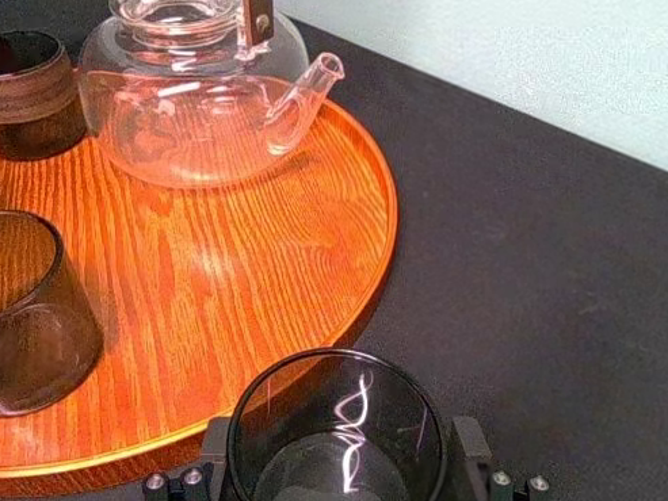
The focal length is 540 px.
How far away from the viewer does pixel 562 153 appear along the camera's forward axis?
14.73 inches

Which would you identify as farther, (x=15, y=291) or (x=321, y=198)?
(x=321, y=198)

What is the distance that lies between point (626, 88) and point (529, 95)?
0.071m

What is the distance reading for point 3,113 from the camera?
326 millimetres

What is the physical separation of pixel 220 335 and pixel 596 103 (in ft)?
1.017

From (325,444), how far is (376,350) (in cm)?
6.3

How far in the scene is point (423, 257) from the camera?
0.973 ft

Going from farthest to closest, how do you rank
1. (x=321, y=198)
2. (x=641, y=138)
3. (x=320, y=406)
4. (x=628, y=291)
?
1. (x=641, y=138)
2. (x=321, y=198)
3. (x=628, y=291)
4. (x=320, y=406)

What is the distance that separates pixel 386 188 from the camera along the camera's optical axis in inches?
12.61

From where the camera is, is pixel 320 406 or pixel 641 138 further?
pixel 641 138

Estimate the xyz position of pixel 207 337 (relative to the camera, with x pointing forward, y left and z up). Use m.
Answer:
(0.252, 0.060, -0.042)

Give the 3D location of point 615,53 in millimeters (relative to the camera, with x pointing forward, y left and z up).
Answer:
(360, -187, 131)

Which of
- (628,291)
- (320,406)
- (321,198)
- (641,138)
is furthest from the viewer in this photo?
(641,138)

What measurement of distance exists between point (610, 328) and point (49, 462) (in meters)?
0.260

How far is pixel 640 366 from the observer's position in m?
0.246

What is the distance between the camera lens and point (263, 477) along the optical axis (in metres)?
0.187

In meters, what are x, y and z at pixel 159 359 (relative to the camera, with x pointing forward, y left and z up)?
(0.242, 0.081, -0.050)

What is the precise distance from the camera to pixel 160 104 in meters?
0.295

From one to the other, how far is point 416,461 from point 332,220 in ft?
0.535

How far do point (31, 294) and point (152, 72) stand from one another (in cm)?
15.2

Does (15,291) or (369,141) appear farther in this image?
(369,141)

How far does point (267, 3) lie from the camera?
279mm

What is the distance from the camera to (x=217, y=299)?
26.9 centimetres
